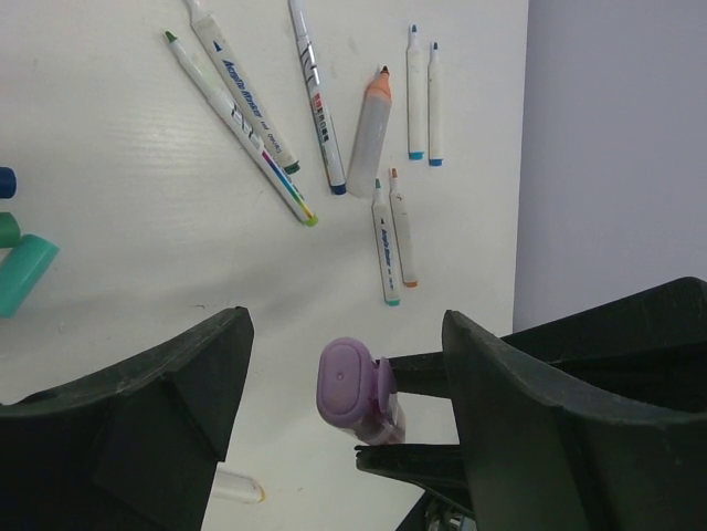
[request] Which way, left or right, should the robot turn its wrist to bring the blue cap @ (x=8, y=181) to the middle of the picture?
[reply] left
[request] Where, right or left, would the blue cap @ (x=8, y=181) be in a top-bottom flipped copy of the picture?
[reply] left
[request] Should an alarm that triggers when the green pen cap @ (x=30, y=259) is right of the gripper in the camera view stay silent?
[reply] yes
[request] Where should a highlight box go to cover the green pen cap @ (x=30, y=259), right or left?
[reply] left
